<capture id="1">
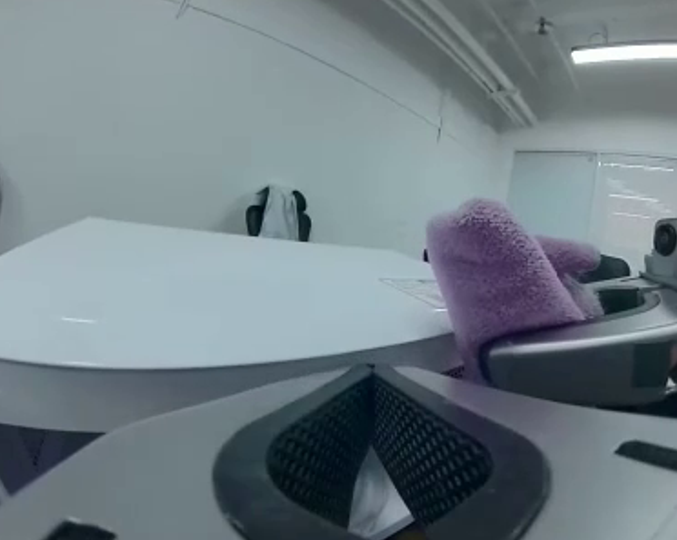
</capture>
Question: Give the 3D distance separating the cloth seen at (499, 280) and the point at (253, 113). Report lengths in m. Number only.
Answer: 1.91

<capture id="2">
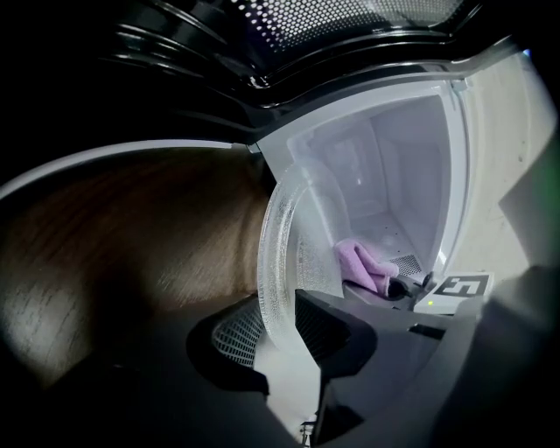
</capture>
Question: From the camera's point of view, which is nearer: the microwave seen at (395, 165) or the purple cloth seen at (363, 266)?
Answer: purple cloth

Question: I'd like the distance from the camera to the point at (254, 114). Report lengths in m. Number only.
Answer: 0.07

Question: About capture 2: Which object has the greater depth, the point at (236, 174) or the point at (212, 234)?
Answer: point at (236, 174)

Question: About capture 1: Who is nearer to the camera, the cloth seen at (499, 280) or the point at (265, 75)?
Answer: cloth seen at (499, 280)

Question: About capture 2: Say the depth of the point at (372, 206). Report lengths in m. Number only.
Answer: 0.37

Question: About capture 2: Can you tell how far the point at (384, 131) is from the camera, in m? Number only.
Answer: 0.23

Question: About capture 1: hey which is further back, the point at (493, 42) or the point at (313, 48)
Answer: point at (493, 42)

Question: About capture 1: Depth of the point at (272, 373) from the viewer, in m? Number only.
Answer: 0.12

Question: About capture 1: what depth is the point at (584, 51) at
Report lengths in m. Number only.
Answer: 1.32

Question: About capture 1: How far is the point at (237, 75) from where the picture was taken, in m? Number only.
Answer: 1.45

